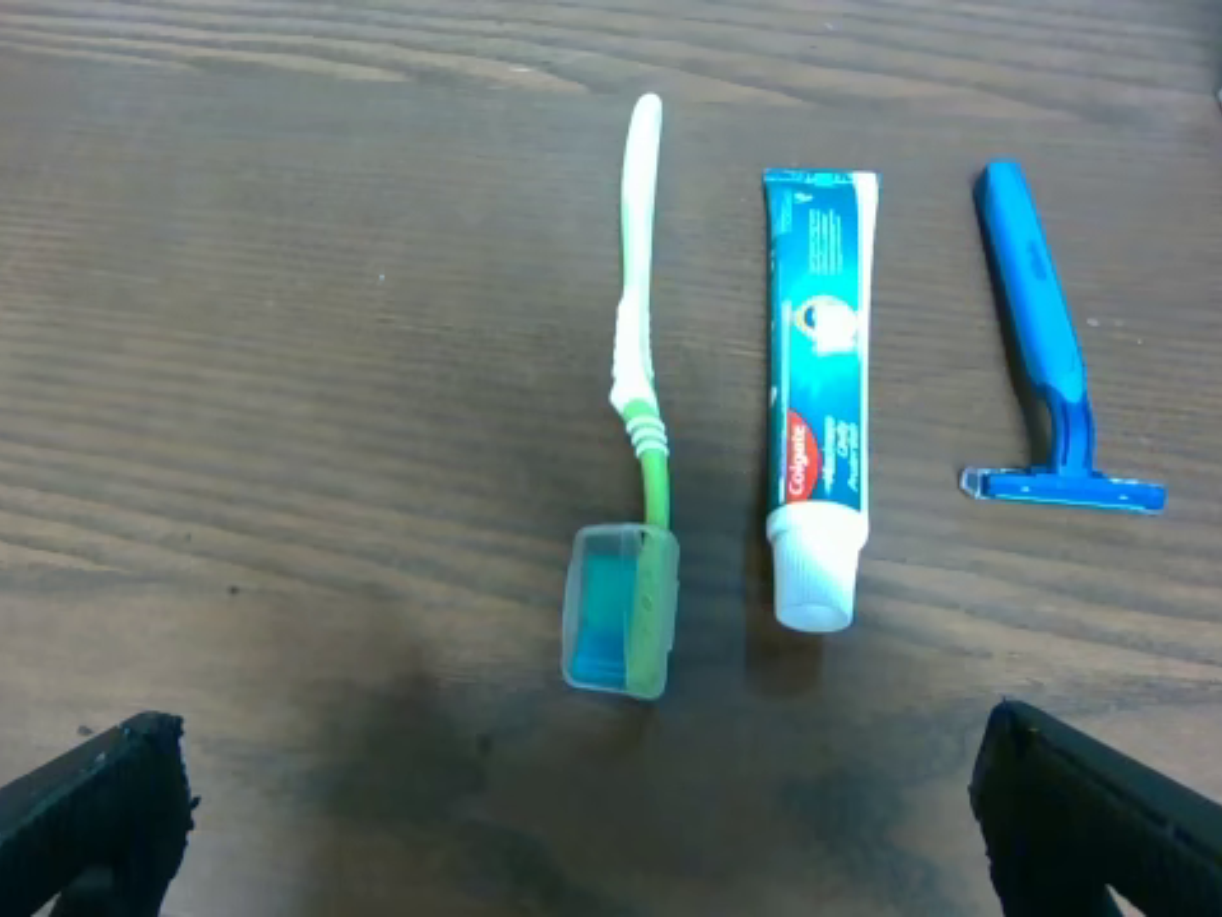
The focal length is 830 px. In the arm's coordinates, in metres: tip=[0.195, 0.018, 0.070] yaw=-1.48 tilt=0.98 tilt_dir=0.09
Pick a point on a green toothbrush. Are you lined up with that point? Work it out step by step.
Green toothbrush: pixel (637, 383)
Going straight down, the gripper lands at: (558, 830)
Error right in the picture ≈ 0.020 m
Error up in the picture ≈ 0.106 m
Picture right, in the arm's axes = (cos(yaw), sin(yaw)) = (cos(-1.48), sin(-1.48)) = (0.091, -0.996)
Picture up, in the arm's axes = (-sin(yaw), cos(yaw)) = (0.996, 0.091)
Move = error right × picture right + error up × picture up = 0.020 × (0.091, -0.996) + 0.106 × (0.996, 0.091) = (0.107, -0.010) m
New position = tip + move = (0.195, 0.018) + (0.107, -0.010) = (0.302, 0.008) m
Length of the move = √(0.107² + (-0.010)²) = 0.107 m
Lined up (within 0.02 m)? 0.107 ≥ 0.02, so no
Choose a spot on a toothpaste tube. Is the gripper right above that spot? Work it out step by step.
Toothpaste tube: pixel (818, 383)
Going straight down, the gripper lands at: (558, 830)
Error right in the picture ≈ 0.061 m
Error up in the picture ≈ 0.096 m
Picture right, in the arm's axes = (cos(yaw), sin(yaw)) = (cos(-1.48), sin(-1.48)) = (0.091, -0.996)
Picture up, in the arm's axes = (-sin(yaw), cos(yaw)) = (0.996, 0.091)
Move = error right × picture right + error up × picture up = 0.061 × (0.091, -0.996) + 0.096 × (0.996, 0.091) = (0.101, -0.052) m
New position = tip + move = (0.195, 0.018) + (0.101, -0.052) = (0.296, -0.034) m
Length of the move = √(0.101² + (-0.052)²) = 0.114 m
Lined up (within 0.02 m)? 0.114 ≥ 0.02, so no
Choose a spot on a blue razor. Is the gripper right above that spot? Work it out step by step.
Blue razor: pixel (1047, 332)
Going straight down, the gripper lands at: (558, 830)
Error right in the picture ≈ 0.122 m
Error up in the picture ≈ 0.112 m
Picture right, in the arm's axes = (cos(yaw), sin(yaw)) = (cos(-1.48), sin(-1.48)) = (0.091, -0.996)
Picture up, in the arm's axes = (-sin(yaw), cos(yaw)) = (0.996, 0.091)
Move = error right × picture right + error up × picture up = 0.122 × (0.091, -0.996) + 0.112 × (0.996, 0.091) = (0.123, -0.111) m
New position = tip + move = (0.195, 0.018) + (0.123, -0.111) = (0.318, -0.093) m
Length of the move = √(0.123² + (-0.111)²) = 0.166 m
Lined up (within 0.02 m)? 0.166 ≥ 0.02, so no
